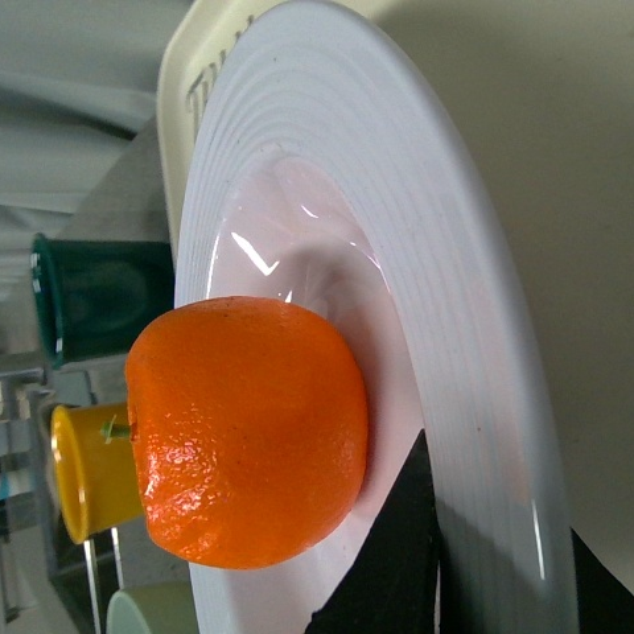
In this image, the depth of the plate at (x=410, y=264) is roughly 0.08m.
In reality, the orange at (x=243, y=429) is 0.06m wide.
The vector from the plate at (x=410, y=264) to the orange at (x=243, y=429) has a length of 0.07m.
